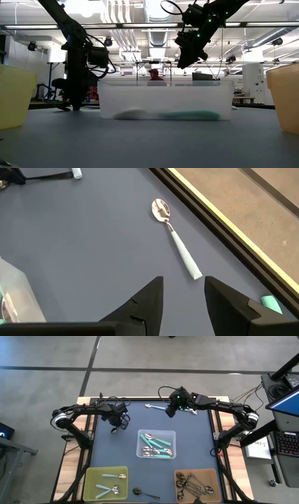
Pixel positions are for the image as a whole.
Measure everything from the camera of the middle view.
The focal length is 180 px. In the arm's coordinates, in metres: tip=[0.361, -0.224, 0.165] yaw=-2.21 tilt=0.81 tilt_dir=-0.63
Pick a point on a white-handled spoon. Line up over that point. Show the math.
White-handled spoon: pixel (175, 240)
Going straight down, the gripper lands at: (180, 318)
Offset right in the picture ≈ -0.006 m
Offset up in the picture ≈ 0.121 m
Picture right, in the arm's axes = (cos(yaw), sin(yaw)) = (cos(-2.21), sin(-2.21)) = (-0.597, -0.803)
Picture up, in the arm's axes = (-sin(yaw), cos(yaw)) = (0.803, -0.597)
Move = offset right * picture right + offset up * picture up = -0.006 * (-0.597, -0.803) + 0.121 * (0.803, -0.597) = (0.101, -0.067) m
Goal = tip + move = (0.361, -0.224) + (0.101, -0.067) = (0.462, -0.291) m
Length of the move = sqrt(0.101^2 + (-0.067)^2) = 0.121 m
Lined up before moving (within 0.02 m)? 0.121 >= 0.02, so no
